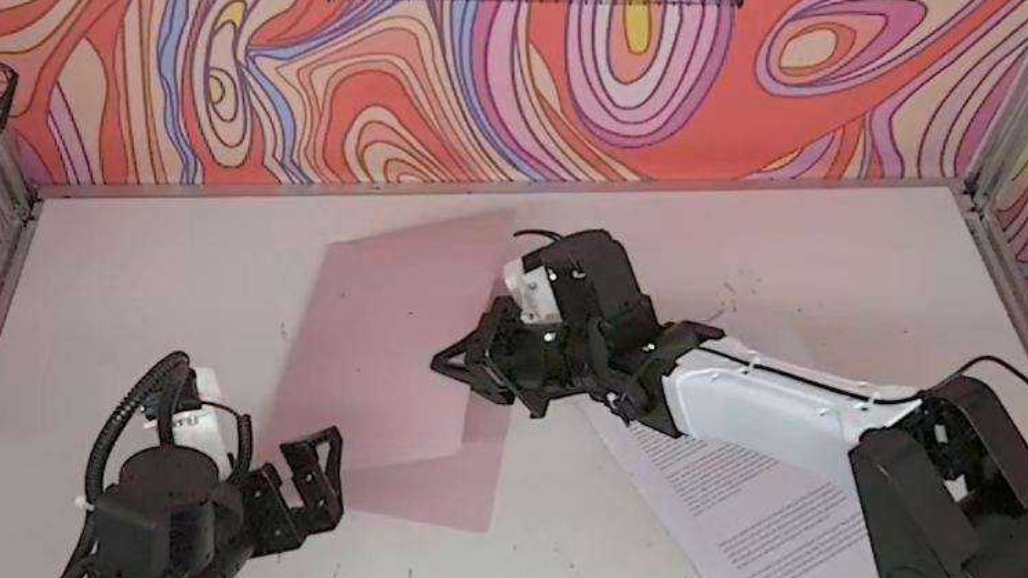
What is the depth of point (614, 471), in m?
0.99
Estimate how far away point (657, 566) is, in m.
0.93
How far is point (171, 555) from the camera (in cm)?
58.3
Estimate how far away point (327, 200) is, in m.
1.27
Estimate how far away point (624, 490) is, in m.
0.97
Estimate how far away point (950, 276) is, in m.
1.16
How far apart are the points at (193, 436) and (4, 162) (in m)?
0.67
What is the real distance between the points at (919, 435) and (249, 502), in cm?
42.7
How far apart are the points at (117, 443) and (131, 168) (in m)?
0.77
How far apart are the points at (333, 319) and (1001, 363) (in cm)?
70.4
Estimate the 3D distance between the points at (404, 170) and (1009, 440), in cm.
83.4
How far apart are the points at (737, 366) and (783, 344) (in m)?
0.45
